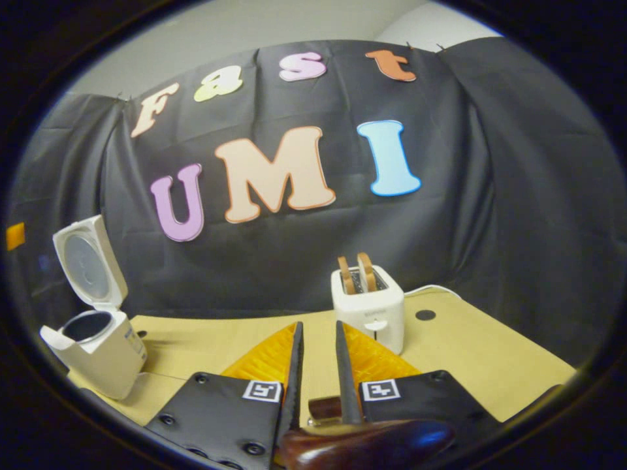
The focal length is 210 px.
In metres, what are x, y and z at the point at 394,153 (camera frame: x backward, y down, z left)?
(-0.625, -0.313, -0.269)

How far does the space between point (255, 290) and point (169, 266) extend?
14.49 inches

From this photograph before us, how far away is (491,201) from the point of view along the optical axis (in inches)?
22.03

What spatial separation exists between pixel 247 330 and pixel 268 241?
1.069 feet

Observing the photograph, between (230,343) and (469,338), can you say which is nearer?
(469,338)

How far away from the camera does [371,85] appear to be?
636 millimetres

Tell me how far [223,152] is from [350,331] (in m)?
0.74

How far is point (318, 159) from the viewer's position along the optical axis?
65.4cm

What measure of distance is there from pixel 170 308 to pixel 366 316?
805 mm

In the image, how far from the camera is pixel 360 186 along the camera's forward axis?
64.5 cm

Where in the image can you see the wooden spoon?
[360, 441]

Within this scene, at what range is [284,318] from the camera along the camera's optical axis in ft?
1.95

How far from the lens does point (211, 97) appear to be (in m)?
0.63

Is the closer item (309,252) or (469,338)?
(469,338)

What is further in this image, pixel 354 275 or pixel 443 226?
pixel 443 226

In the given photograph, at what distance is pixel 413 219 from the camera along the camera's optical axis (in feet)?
2.01

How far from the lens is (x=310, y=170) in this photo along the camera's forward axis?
65.5cm

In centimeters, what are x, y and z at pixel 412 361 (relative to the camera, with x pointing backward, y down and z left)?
(-30.7, 28.2, -19.2)
